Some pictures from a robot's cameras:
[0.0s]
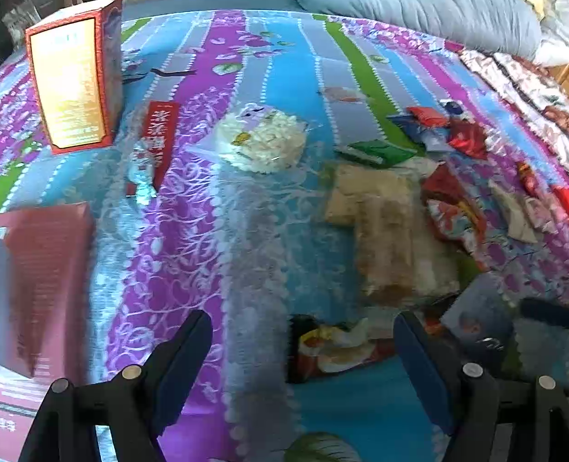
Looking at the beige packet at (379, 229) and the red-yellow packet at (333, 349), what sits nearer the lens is the red-yellow packet.
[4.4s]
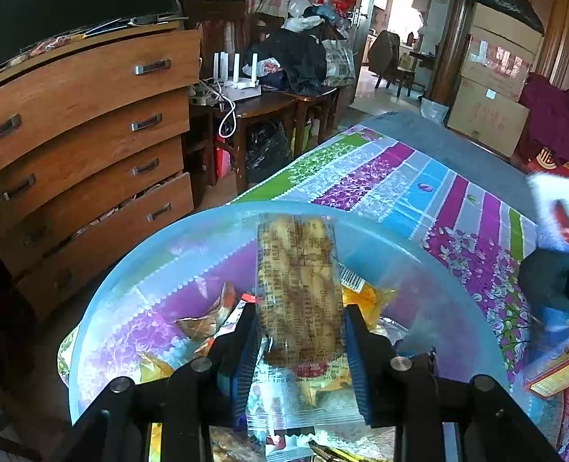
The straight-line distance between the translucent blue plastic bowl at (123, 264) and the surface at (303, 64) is 152.8 centimeters.
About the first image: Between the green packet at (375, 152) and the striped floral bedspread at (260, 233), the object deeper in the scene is the green packet.
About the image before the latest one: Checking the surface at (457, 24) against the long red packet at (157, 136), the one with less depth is the long red packet at (157, 136).
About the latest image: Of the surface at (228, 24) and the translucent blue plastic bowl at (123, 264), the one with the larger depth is the surface at (228, 24).
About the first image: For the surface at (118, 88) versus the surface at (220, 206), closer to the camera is the surface at (220, 206).
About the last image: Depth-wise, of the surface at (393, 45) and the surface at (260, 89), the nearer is the surface at (260, 89).
